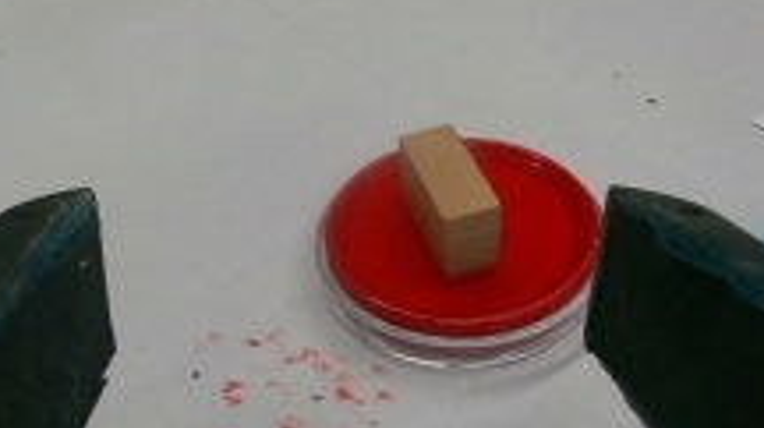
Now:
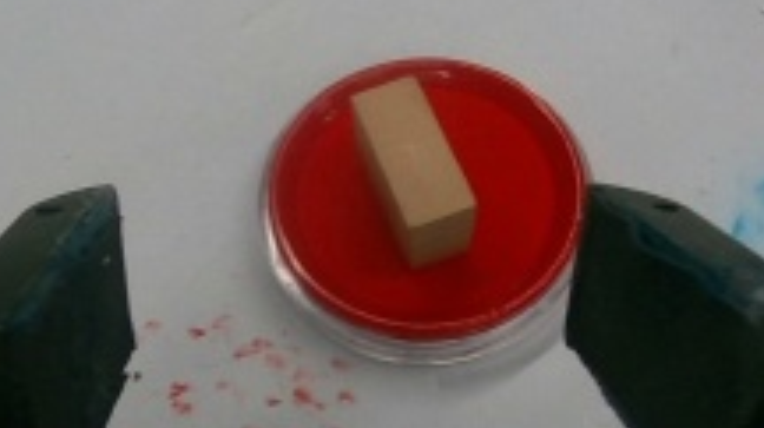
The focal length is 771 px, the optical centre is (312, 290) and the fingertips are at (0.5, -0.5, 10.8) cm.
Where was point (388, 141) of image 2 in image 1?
[425, 162]
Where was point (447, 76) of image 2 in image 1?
[481, 150]
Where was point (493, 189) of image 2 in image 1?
[518, 224]
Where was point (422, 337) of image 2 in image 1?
[455, 335]
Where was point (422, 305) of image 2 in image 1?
[455, 307]
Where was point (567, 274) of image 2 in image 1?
[589, 285]
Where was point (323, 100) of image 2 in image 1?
[377, 164]
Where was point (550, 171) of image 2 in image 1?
[569, 214]
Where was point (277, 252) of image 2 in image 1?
[329, 279]
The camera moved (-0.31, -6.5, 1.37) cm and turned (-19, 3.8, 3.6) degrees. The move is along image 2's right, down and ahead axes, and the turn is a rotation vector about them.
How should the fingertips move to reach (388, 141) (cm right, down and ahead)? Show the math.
Same point in image 1: (425, 162)
Lens distortion: small
Corrected for the turn = (425, 162) rotated by (19, -3.8, -3.6) degrees = (365, -131)
Shift in y = -131 - 141 = -272 px
Pixels from centre = -131 - 290 = -421 px
Depth = (focal length · move down - pixels from centre · move ahead) / shift = (771 · (-6.5) - (-421) · 1.37) / (-272) = (-5011.5 - (-576.77)) / (-272) = -4434.73 / (-272) = 16.3 cm
Right of the camera = (x - centre x) · depth / focal length = (388 - 312) · 16.3 / 771 = 1.6 cm
Down from the camera = (y - centre y) · depth / focal length = (141 - 290) · 16.3 / 771 = -3.2 cm
From the fingertips = (right, down, depth) - fingertips = (1.6, -3.2, 16.3) - (0.5, -0.5, 10.8) = (1.1, -2.7, 5.5) cm
Would the fingertips close on that exact spot? no
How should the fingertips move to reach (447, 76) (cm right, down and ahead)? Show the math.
Same point in image 1: (481, 150)
Lens distortion: small
Corrected for the turn = (481, 150) rotated by (19, -3.8, -3.6) degrees = (427, -149)
Shift in y = -149 - 76 = -225 px
Pixels from centre = -149 - 290 = -439 px
Depth = (focal length · move down - pixels from centre · move ahead) / shift = (771 · (-6.5) - (-439) · 1.37) / (-225) = (-5011.5 - (-601.43)) / (-225) = -4410.07 / (-225) = 19.6 cm
Right of the camera = (x - centre x) · depth / focal length = (447 - 312) · 19.6 / 771 = 3.4 cm
Down from the camera = (y - centre y) · depth / focal length = (76 - 290) · 19.6 / 771 = -5.4 cm
From the fingertips = (right, down, depth) - fingertips = (3.4, -5.4, 19.6) - (0.5, -0.5, 10.8) = (2.9, -4.9, 8.8) cm
Would the fingertips close on that exact spot? no
